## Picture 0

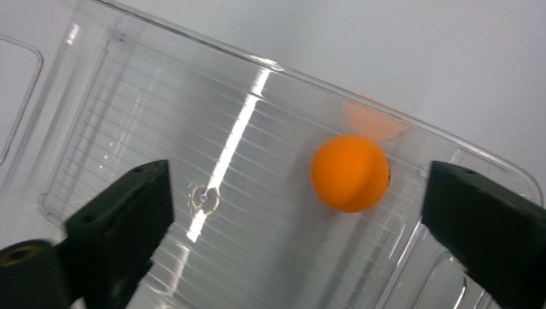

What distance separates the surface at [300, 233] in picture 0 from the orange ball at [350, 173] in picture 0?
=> about 6.5 centimeters
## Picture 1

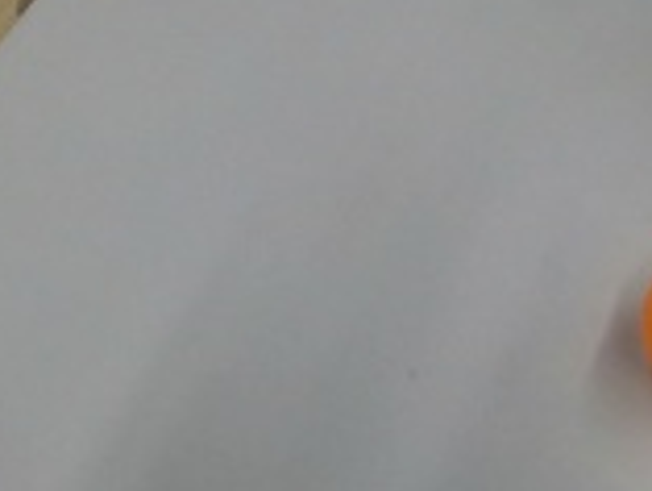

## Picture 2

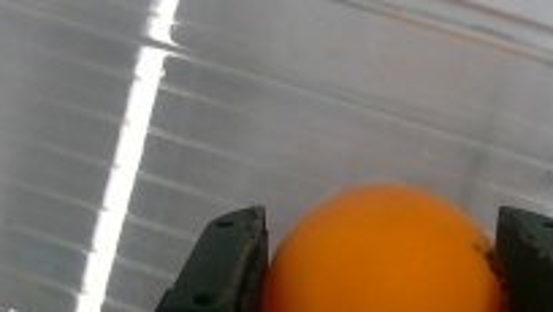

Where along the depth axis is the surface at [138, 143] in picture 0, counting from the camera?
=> about 20.5 centimeters
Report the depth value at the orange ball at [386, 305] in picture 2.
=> about 7.3 centimeters
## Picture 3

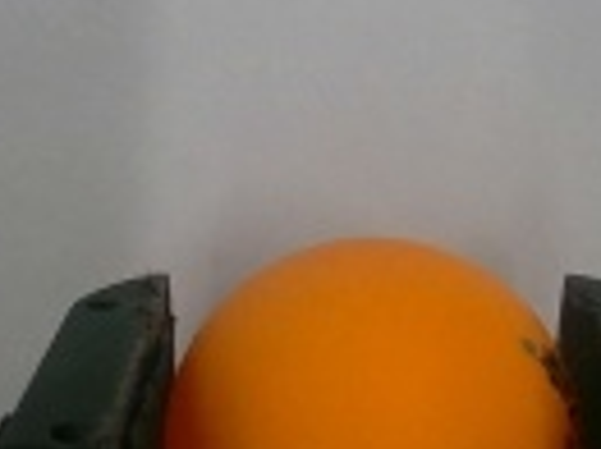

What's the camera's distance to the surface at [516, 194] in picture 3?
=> about 12.5 centimeters
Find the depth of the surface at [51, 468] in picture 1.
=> about 29.4 centimeters
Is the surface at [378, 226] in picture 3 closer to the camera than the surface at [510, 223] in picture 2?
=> no
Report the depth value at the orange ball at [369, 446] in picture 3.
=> about 7.2 centimeters
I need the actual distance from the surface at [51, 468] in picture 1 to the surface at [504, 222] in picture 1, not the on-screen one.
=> about 17.2 centimeters
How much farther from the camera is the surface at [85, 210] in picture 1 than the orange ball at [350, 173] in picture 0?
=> 22.1 centimeters
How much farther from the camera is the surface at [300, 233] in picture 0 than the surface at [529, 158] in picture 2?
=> 4.4 centimeters
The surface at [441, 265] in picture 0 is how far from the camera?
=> about 16.3 centimeters
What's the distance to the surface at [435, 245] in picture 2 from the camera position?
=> about 8.0 centimeters
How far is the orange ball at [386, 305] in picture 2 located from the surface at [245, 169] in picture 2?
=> about 7.3 centimeters
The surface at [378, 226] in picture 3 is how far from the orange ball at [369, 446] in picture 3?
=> about 5.5 centimeters
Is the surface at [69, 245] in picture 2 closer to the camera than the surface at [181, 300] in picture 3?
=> no
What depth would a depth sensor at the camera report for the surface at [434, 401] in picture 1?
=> about 27.9 centimeters
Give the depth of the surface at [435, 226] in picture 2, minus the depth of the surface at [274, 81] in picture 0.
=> -10.3 centimeters
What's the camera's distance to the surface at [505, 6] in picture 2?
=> about 13.4 centimeters
